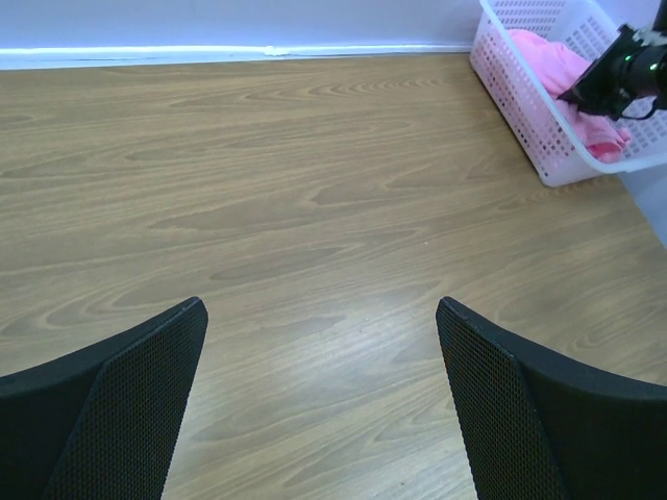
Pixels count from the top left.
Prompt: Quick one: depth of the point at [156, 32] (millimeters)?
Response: 523 mm

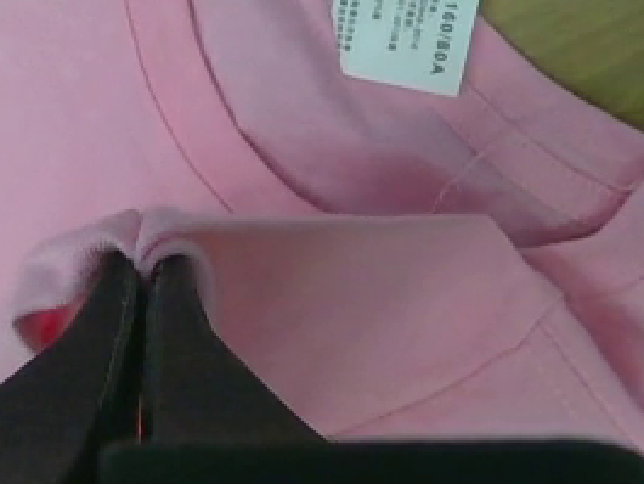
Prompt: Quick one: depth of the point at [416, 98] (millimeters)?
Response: 247 mm

